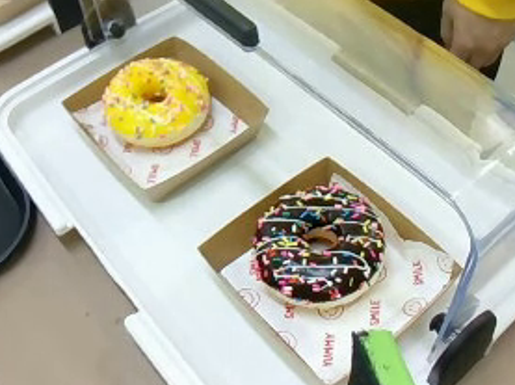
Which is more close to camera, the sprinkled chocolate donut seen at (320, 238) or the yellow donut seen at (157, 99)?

The closer one is the sprinkled chocolate donut.

